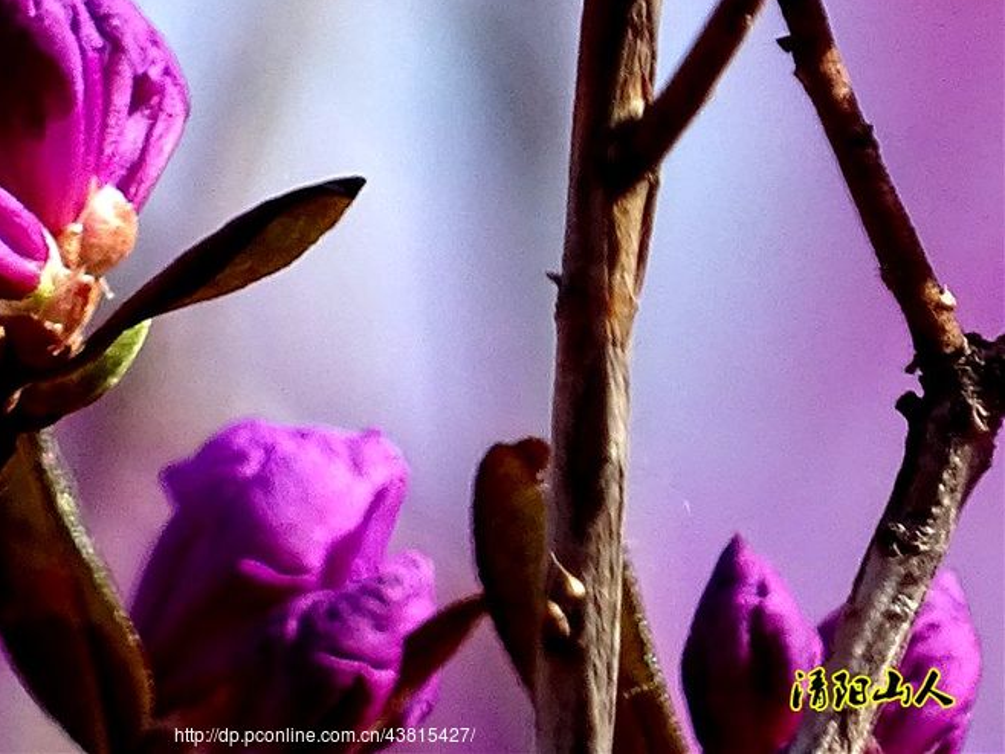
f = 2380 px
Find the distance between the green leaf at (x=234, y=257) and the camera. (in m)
0.158

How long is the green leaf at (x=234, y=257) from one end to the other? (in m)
0.022

